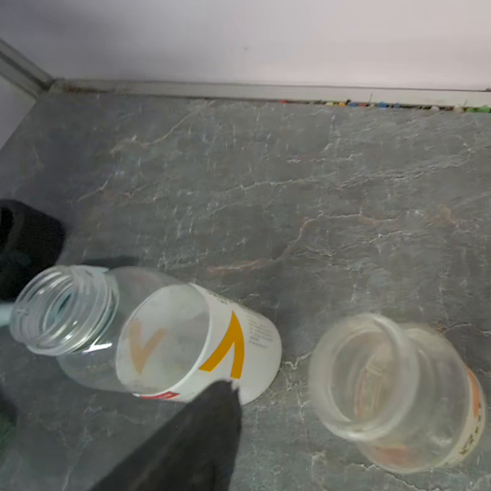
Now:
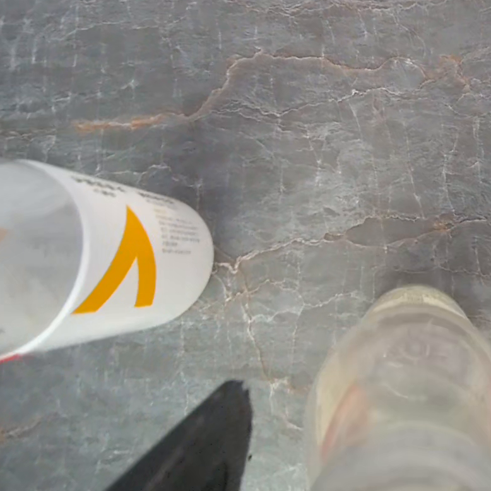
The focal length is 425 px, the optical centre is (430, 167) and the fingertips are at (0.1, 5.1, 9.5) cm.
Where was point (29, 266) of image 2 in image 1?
[175, 356]
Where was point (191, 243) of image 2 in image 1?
[267, 341]
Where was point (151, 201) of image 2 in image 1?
[246, 311]
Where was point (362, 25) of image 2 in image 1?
[387, 190]
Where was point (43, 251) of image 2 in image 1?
[182, 347]
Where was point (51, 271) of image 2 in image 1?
[184, 361]
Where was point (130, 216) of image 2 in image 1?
[233, 316]
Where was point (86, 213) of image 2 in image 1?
[212, 312]
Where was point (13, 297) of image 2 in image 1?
[164, 373]
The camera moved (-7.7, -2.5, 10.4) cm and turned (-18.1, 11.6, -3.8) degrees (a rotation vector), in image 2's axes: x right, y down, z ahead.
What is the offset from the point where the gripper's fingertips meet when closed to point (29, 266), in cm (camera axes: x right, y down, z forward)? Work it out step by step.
In image 1: (175, 356)
Lens distortion: small, but non-square pixels can throw off triangulation
Depth by eye ≈ 13.3 cm
Right of the camera ≈ -12.6 cm
Down from the camera ≈ 2.9 cm
Offset = (right, down, depth) - fingertips = (-12.6, 2.9, 13.3) - (0.1, 5.1, 9.5) = (-12.7, -2.2, 3.8) cm
Would closing now pinch that exact spot? no
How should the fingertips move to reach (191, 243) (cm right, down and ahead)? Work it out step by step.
In image 1: (267, 341)
Lens distortion: small, but non-square pixels can throw off triangulation
Depth by eye ≈ 21.8 cm
Right of the camera ≈ -12.3 cm
Down from the camera ≈ 3.7 cm
Offset = (right, down, depth) - fingertips = (-12.3, 3.7, 21.8) - (0.1, 5.1, 9.5) = (-12.4, -1.4, 12.3) cm
Would closing now pinch that exact spot? no
